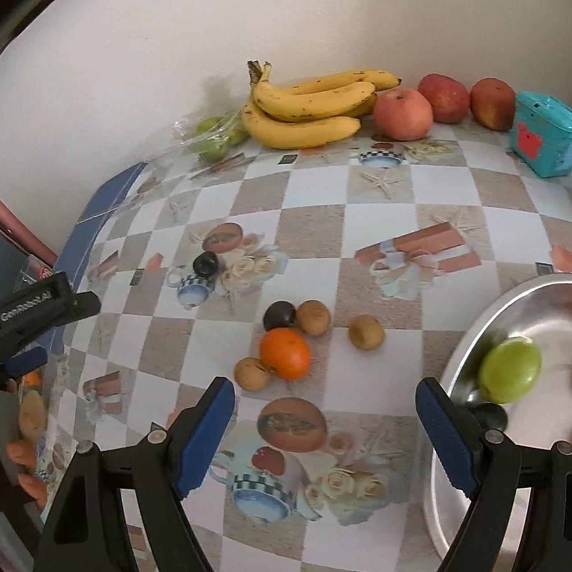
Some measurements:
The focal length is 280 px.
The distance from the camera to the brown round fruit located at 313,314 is 19.3 cm.
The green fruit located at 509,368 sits 13.5 cm from the camera.
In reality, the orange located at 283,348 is 3.7 cm wide.
